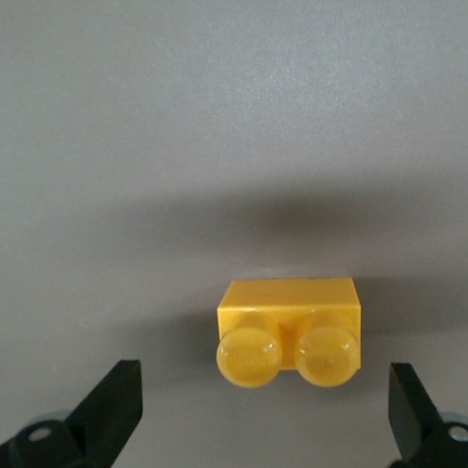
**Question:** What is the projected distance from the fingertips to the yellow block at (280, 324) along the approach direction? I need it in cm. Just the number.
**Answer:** 2.2

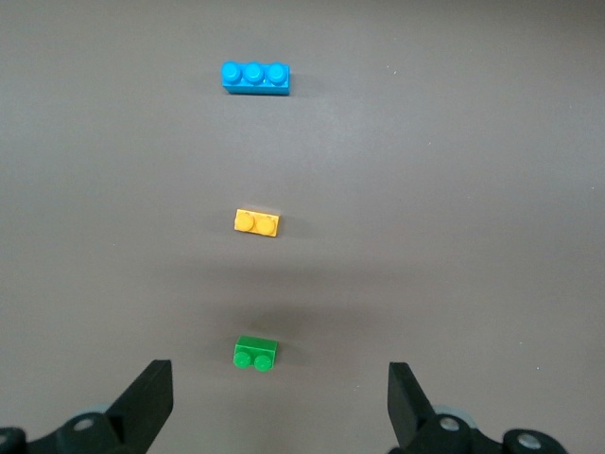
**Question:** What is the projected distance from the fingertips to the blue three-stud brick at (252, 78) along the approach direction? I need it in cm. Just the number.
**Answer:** 37.0

